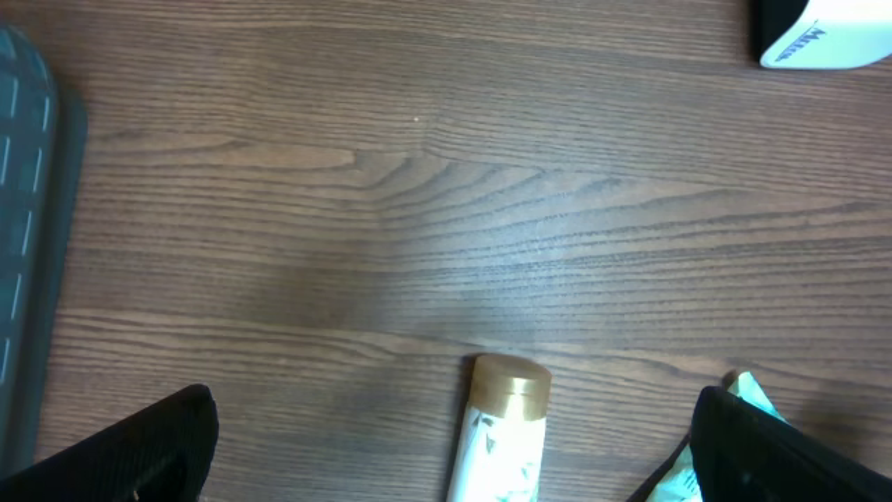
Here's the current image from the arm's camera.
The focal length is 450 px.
How far must the jaws travel forward to reach the level of the gold cap at [509, 381]? [meters]
0.13 meters
gripper to the gold cap at [509, 381]: go left or go right?
right
